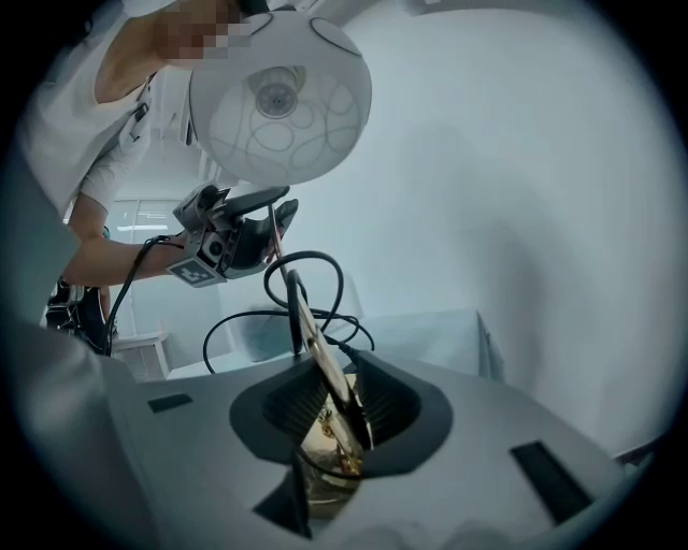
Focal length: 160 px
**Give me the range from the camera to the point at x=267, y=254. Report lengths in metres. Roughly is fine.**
0.21 m.

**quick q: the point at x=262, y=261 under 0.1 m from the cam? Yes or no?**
No.

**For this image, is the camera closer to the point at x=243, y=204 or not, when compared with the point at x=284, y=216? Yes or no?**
Yes.

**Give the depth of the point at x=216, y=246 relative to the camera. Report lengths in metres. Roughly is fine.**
0.17 m.

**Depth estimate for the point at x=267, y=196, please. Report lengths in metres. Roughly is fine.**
0.17 m.

